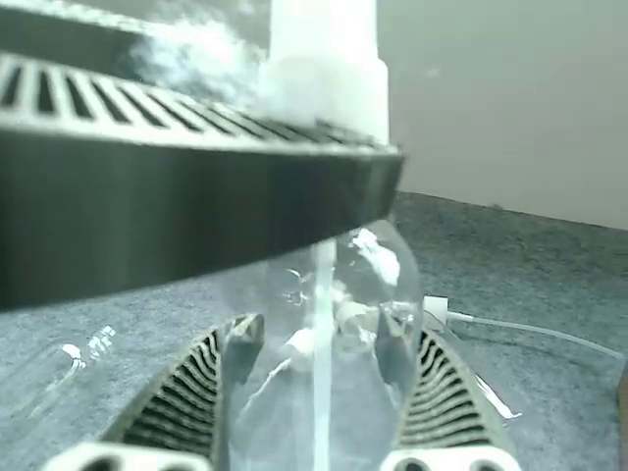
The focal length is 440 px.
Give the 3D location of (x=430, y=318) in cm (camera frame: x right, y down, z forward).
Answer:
(7.2, 5.7, 30.4)

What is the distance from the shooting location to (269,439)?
9.9 cm

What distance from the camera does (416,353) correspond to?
10.3 centimetres

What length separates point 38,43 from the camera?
9.3cm

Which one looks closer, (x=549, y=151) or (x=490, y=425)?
(x=490, y=425)

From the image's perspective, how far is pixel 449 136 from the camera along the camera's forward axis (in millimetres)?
443

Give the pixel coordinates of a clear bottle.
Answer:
(324, 372)

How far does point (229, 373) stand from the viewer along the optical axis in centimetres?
10.2

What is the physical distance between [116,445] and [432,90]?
417 mm

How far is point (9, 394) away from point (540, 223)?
0.45 meters

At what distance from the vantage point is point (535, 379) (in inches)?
10.90

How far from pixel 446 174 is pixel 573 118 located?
0.12 metres

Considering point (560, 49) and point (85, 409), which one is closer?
point (85, 409)

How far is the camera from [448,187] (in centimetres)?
47.0

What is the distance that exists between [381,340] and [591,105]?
1.256 ft

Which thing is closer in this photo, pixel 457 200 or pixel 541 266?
pixel 541 266

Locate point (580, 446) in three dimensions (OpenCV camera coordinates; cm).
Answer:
(13.7, 11.4, 23.8)

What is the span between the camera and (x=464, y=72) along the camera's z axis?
0.41m
